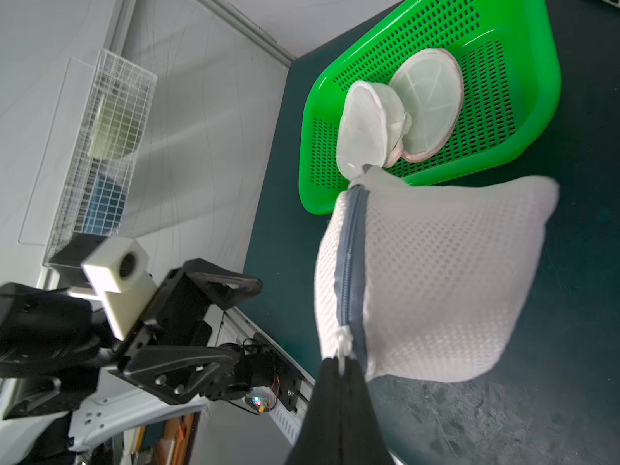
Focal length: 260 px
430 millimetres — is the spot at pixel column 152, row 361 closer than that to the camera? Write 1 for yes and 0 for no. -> 1
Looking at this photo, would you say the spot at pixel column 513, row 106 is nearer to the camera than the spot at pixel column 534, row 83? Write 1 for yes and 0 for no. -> 0
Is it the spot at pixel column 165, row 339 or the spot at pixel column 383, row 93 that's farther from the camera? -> My answer is the spot at pixel column 383, row 93.
